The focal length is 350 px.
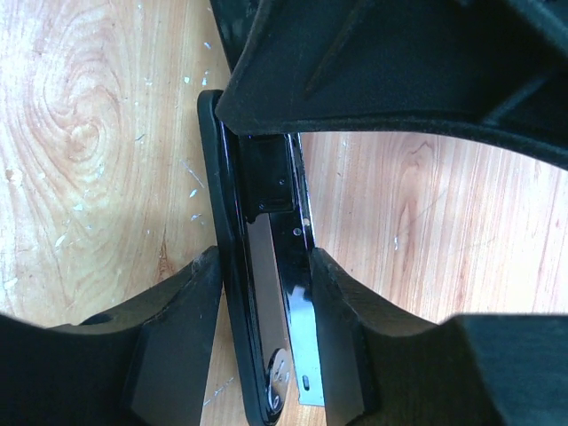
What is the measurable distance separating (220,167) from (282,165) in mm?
24

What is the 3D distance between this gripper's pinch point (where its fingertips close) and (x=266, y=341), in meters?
0.04

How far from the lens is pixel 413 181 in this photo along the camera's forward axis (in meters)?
0.23

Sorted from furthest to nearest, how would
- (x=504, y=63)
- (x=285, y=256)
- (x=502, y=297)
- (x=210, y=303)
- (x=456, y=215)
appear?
(x=502, y=297), (x=456, y=215), (x=285, y=256), (x=210, y=303), (x=504, y=63)

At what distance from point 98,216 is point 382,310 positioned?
0.370 feet

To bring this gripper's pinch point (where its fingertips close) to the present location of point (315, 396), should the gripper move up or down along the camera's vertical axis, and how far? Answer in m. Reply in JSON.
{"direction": "down", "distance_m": 0.069}

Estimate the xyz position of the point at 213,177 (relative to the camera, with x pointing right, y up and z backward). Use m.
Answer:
(-0.026, 0.013, -0.134)

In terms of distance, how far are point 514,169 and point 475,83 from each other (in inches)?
10.92

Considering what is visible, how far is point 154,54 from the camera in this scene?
139mm

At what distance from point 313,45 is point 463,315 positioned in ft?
0.27

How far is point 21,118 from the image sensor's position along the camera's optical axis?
119 mm

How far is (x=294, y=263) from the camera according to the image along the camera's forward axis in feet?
0.49

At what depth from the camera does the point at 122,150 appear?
0.451ft

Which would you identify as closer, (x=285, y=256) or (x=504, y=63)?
(x=504, y=63)

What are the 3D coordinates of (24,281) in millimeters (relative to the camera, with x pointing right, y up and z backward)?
(-94, -26, -126)

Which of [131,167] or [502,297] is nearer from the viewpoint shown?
[131,167]

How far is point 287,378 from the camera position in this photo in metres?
0.17

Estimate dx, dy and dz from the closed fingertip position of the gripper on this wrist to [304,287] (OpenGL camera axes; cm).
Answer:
(1.7, -1.4, -0.3)

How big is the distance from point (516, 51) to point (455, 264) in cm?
23.4

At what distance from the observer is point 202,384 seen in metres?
0.11

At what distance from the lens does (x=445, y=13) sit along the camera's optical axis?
3.00 inches

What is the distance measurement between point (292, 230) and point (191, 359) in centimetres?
6.6

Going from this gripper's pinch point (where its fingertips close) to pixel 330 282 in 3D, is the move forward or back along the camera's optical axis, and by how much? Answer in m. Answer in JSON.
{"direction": "back", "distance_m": 0.046}

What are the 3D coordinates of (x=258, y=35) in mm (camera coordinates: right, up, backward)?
(-7, 51, -101)

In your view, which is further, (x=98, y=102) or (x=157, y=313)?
(x=98, y=102)

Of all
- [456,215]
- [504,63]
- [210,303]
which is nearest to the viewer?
[504,63]

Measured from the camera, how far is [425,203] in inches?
9.58
